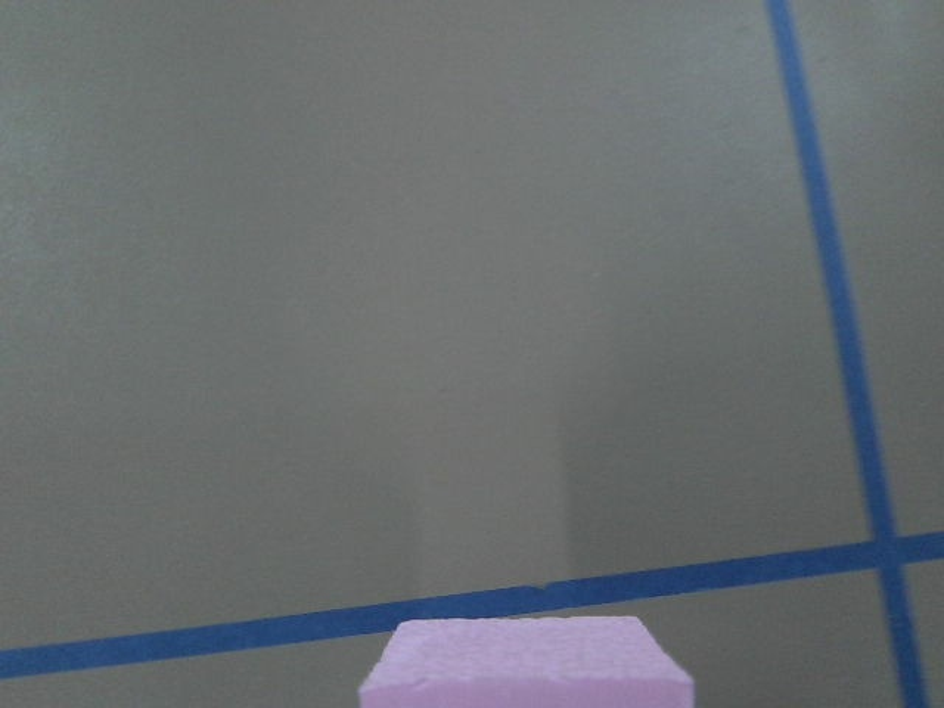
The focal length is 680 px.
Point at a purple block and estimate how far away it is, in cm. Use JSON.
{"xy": [555, 663], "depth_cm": 13.8}
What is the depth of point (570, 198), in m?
0.289
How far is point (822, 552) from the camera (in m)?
0.261
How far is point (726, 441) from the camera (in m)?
0.269
